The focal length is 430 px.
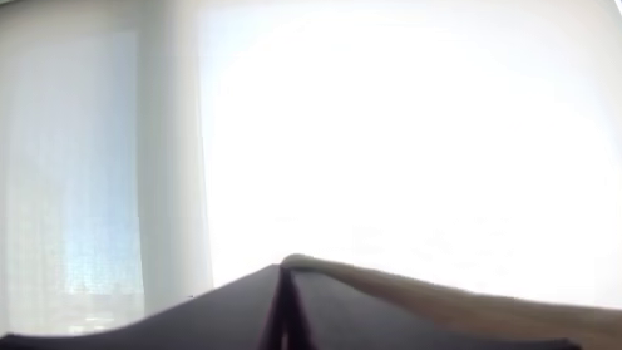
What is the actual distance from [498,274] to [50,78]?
41.76 inches

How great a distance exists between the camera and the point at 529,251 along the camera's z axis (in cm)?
83.1

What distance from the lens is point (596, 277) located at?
2.715 feet

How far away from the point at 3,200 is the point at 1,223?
53mm

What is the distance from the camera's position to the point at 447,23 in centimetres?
93.3

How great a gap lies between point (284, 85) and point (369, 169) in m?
0.24

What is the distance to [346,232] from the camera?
0.81 meters

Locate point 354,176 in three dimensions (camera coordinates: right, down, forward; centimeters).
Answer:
(8.4, 0.3, 83.8)

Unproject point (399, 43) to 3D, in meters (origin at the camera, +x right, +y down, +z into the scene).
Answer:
(0.197, -0.288, 0.910)

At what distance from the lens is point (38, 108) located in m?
0.82

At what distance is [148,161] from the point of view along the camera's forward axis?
0.81 meters

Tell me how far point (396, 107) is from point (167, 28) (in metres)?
0.53

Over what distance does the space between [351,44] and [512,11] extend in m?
0.45

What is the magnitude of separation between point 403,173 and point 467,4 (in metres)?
0.47

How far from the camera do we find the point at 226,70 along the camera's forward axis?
2.841 feet

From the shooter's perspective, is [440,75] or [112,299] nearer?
[112,299]

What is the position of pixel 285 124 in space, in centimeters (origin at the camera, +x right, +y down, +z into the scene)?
(-5.0, -9.9, 85.0)

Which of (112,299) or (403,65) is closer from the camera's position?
(112,299)

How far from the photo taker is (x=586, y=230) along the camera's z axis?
2.800 feet

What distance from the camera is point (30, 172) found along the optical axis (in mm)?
786
